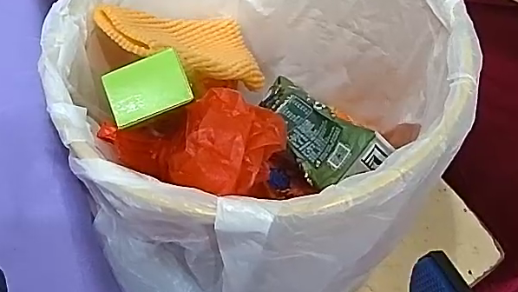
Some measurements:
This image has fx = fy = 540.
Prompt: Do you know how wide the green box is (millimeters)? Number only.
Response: 38

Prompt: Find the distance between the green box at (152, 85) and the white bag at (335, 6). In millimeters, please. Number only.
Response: 201

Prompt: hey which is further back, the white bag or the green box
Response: white bag

